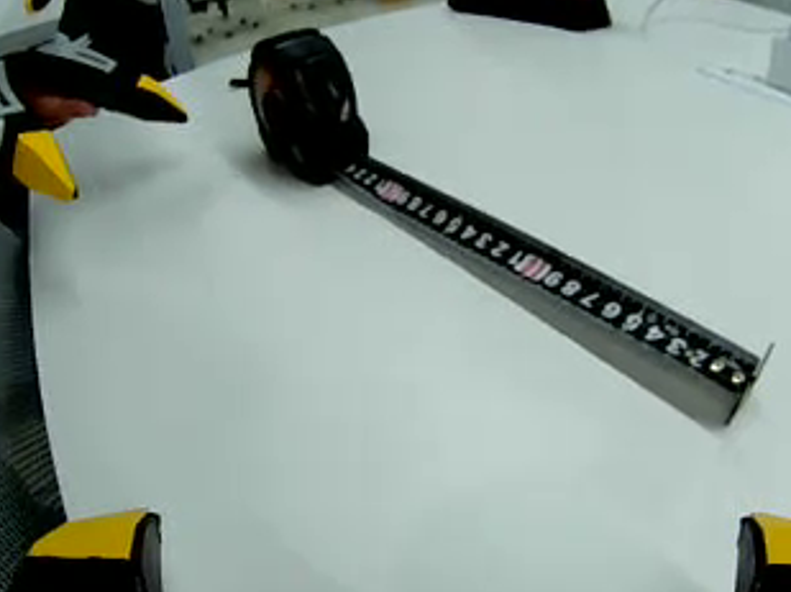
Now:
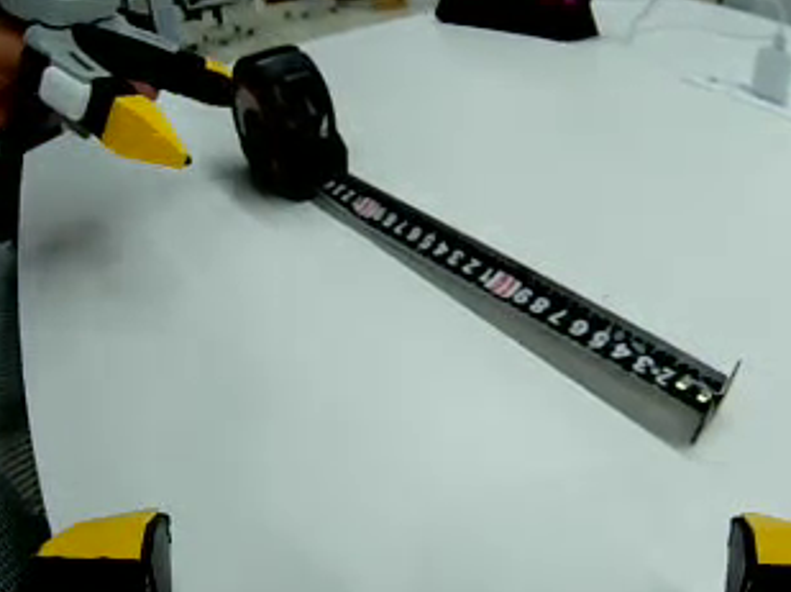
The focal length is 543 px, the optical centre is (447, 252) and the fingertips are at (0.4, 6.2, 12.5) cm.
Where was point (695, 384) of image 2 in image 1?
[729, 366]
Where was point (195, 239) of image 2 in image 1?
[212, 223]
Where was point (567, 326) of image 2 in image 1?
[599, 309]
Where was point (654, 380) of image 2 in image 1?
[688, 362]
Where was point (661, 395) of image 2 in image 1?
[696, 377]
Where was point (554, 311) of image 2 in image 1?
[585, 294]
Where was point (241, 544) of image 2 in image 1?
[241, 539]
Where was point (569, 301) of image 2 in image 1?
[601, 284]
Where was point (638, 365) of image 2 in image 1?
[672, 347]
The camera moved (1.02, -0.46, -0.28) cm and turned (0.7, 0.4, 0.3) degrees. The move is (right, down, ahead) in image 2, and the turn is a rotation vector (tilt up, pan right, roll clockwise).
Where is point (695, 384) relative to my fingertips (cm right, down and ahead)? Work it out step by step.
Match in image 1: (729, 366)
Lens distortion: too large to triangulate
Estimated depth ≈ 17.0 cm
Right of the camera ≈ 8.6 cm
Down from the camera ≈ 4.6 cm
Offset = (right, down, depth) − fingertips = (8.6, 4.6, 17.0) − (0.4, 6.2, 12.5) = (8.2, -1.6, 4.5) cm
If I closed now, would that point be between the fingertips? no
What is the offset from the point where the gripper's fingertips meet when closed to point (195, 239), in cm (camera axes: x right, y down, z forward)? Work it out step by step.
Match in image 1: (212, 223)
Lens distortion: too large to triangulate
Estimated depth ≈ 29.0 cm
Right of the camera ≈ -14.6 cm
Down from the camera ≈ -0.8 cm
Offset = (right, down, depth) − fingertips = (-14.6, -0.8, 29.0) − (0.4, 6.2, 12.5) = (-15.0, -7.0, 16.5) cm
If I closed now, would that point be between the fingertips? no
